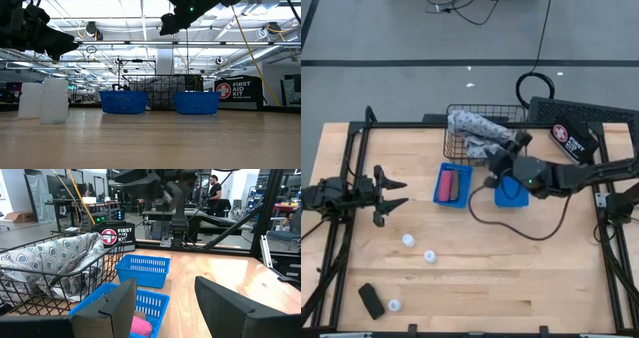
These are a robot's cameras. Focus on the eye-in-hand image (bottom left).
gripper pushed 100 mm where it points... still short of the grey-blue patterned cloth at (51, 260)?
yes
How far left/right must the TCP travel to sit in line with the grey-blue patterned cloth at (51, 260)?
left by 0.242 m
